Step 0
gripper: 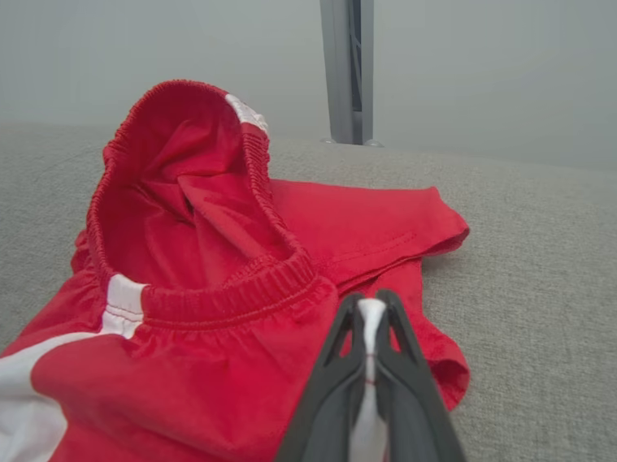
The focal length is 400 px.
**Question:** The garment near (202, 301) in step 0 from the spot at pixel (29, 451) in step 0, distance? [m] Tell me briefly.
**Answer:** approx 0.072m

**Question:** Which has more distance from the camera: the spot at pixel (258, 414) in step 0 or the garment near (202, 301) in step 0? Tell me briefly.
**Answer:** That would be the garment near (202, 301) in step 0.

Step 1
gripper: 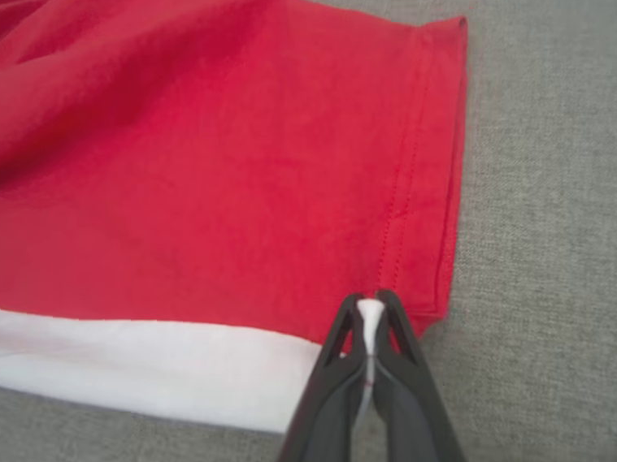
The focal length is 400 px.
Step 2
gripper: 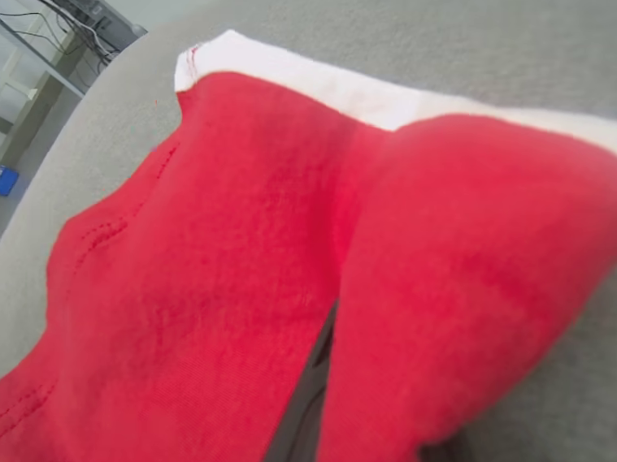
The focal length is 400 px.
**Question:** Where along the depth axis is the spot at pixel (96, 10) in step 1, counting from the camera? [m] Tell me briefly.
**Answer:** It's about 0.224m away.

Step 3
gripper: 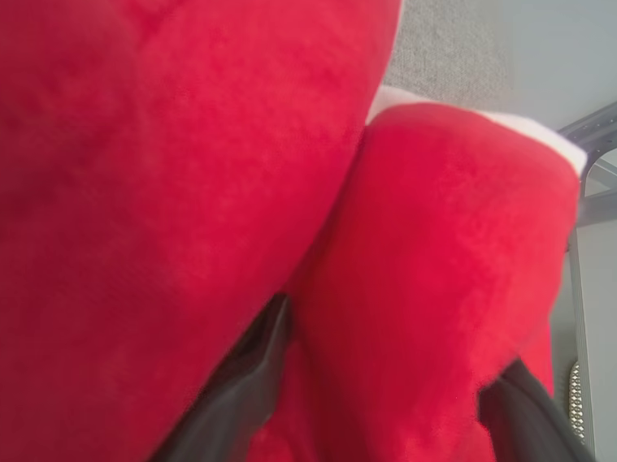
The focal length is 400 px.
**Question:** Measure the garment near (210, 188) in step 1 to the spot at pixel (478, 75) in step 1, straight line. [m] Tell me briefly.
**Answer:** I get 0.111m.

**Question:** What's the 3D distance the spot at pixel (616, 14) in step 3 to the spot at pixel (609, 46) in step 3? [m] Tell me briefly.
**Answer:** It's about 0.046m.

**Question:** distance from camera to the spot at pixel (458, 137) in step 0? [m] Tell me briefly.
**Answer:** I'd estimate 0.612m.

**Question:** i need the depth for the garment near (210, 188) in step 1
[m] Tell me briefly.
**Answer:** The depth is 0.166m.

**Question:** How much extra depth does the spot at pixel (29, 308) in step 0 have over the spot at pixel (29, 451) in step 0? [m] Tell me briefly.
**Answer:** Depth difference is 0.080m.

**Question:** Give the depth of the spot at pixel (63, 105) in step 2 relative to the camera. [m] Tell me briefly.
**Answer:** 1.962m, roughly.

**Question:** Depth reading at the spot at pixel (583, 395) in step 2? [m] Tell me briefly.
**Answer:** Roughly 0.070m.

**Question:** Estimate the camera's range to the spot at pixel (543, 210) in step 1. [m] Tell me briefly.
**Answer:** 0.117m.

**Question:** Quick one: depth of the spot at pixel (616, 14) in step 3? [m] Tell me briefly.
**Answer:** The depth is 0.447m.

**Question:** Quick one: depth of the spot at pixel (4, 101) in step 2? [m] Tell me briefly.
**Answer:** Somewhere near 1.990m.

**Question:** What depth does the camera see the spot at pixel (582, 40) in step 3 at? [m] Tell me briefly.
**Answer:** 0.485m, roughly.

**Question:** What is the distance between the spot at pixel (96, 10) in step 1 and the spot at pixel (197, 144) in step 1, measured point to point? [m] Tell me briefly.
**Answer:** Somewhere around 0.108m.

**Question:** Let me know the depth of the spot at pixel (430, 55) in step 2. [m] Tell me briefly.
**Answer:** Depth: 0.147m.

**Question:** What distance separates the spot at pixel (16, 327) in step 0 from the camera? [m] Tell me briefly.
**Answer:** About 0.205m from the camera.

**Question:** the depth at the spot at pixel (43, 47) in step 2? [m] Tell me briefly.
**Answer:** Around 1.868m.

